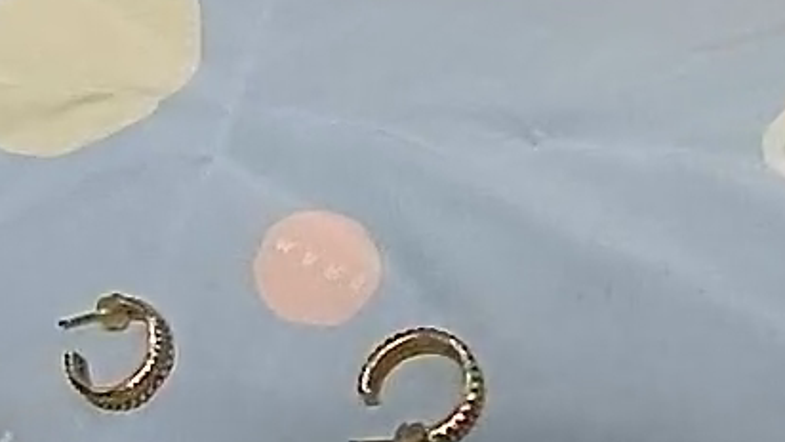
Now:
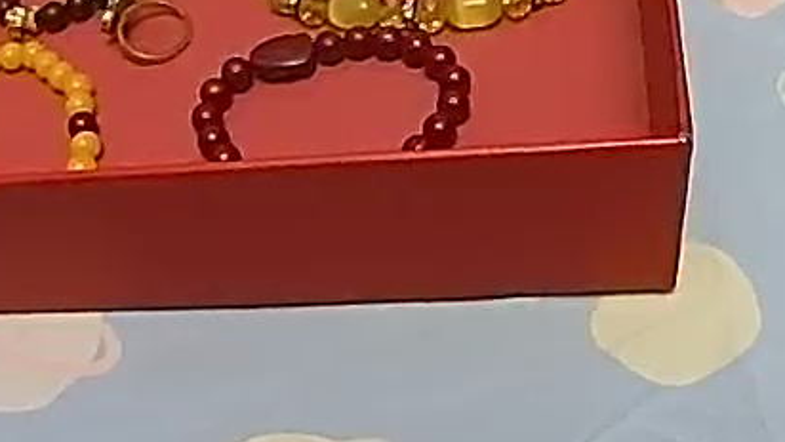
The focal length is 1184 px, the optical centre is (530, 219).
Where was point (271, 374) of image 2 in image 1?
out of view
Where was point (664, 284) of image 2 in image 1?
out of view
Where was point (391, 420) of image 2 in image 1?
out of view
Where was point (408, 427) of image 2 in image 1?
out of view
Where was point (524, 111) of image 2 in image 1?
out of view
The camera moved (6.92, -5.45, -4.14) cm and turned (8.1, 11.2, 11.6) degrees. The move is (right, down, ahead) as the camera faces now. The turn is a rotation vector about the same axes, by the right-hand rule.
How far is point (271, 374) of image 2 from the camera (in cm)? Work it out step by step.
Same point in image 1: out of view, so can't triangulate
Estimated depth ≈ 24.1 cm
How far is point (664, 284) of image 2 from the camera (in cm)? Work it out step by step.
Same point in image 1: out of view, so can't triangulate
Estimated depth ≈ 24.3 cm
